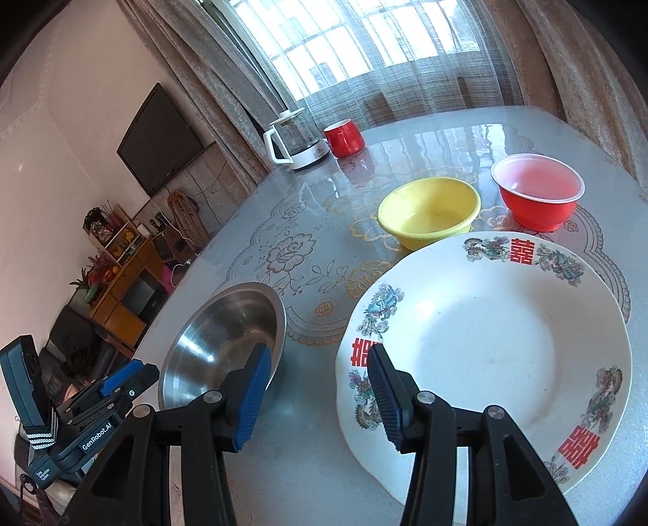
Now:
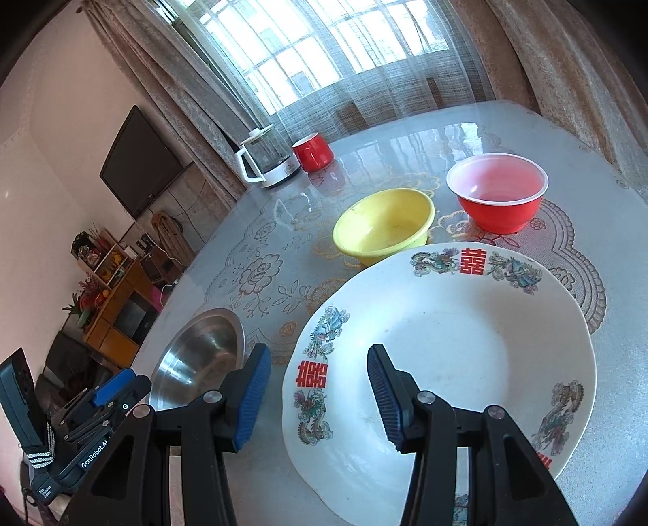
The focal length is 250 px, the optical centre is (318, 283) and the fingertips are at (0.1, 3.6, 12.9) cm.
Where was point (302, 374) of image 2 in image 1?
[356, 352]
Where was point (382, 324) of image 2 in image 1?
[435, 306]
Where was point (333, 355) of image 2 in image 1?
[388, 334]
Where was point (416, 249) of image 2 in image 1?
[467, 234]
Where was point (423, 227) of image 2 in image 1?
[471, 215]
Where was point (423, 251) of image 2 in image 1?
[475, 237]
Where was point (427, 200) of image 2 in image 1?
[472, 191]
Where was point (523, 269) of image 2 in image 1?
[567, 262]
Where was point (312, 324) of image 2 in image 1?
[366, 301]
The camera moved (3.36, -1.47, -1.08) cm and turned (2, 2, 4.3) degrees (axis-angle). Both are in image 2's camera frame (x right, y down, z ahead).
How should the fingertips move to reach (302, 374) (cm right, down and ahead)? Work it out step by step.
In image 1: (356, 352)
Lens distortion: small
Corrected for the turn = (356, 352) rotated by (-2, -2, -4.3) degrees = (353, 358)
Disparity in x = 353 − 302 = 51 px
Pixels from centre = 353 − 318 = 35 px
Depth = (focal length × move right − pixels from centre × move ahead) / disparity = (250 × 3.36 − 35 × (-1.08)) / 51 = (840 − (-37.8)) / 51 = 877.8 / 51 = 17.2 cm
Right of the camera ≈ -1.1 cm
Down from the camera ≈ 6.6 cm
From the fingertips = (right, down, depth) − fingertips = (-1.1, 6.6, 17.2) − (0.1, 3.6, 12.9) = (-1.2, 3.0, 4.3) cm
Would closing now pinch that exact spot? no
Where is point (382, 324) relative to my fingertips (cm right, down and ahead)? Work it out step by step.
In image 1: (435, 306)
Lens distortion: too large to triangulate
Depth ≈ 18.6 cm
Right of the camera ≈ 4.9 cm
Down from the camera ≈ 3.2 cm
From the fingertips = (right, down, depth) − fingertips = (4.9, 3.2, 18.6) − (0.1, 3.6, 12.9) = (4.8, -0.4, 5.7) cm
Would closing now pinch that exact spot? no
